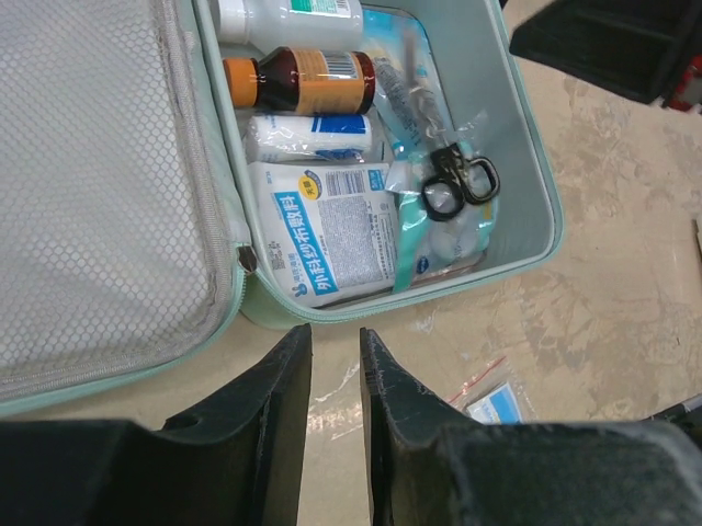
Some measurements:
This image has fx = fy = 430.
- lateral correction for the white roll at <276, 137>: Left by 42 millimeters
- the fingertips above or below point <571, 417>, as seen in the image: Above
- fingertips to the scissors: 201 millimeters
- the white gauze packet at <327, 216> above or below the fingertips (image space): Above
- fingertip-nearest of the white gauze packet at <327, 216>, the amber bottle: The white gauze packet
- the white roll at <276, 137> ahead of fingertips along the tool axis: 163 millimeters
